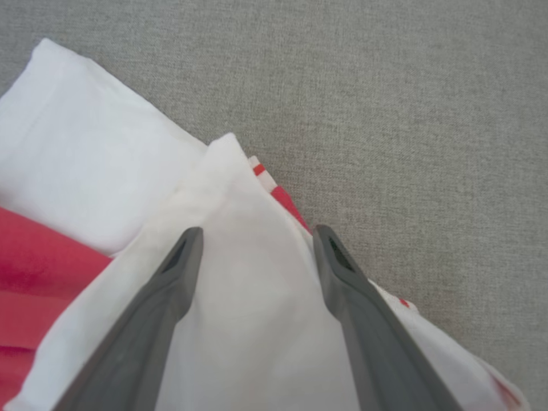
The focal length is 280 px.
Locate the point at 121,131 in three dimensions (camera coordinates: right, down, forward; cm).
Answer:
(-6.9, -3.4, 12.7)

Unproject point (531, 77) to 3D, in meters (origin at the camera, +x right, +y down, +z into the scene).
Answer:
(0.147, -0.073, 0.161)

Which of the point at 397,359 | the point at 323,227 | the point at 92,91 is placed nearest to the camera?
the point at 397,359

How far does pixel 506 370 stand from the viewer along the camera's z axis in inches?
4.98

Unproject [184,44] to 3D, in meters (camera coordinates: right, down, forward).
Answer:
(-0.045, -0.081, 0.146)

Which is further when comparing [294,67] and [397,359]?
[294,67]

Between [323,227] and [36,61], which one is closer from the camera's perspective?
[323,227]

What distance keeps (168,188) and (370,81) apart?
0.374ft

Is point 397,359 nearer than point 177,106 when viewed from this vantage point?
Yes

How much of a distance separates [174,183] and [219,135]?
32mm

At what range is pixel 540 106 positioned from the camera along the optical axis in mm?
157

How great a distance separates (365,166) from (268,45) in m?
0.079

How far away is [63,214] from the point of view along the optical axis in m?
0.120

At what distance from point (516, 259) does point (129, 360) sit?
172 mm

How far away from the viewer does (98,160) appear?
12.4 cm

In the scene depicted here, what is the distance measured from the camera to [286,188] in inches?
5.20

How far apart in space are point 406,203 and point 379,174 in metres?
0.019

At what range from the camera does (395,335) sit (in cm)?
6.5

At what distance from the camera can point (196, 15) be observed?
5.94 inches

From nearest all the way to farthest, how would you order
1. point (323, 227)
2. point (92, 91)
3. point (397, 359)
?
point (397, 359) < point (323, 227) < point (92, 91)

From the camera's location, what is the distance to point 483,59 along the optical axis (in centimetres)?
16.0

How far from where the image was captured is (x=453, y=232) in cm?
13.5

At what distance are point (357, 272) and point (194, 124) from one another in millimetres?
100
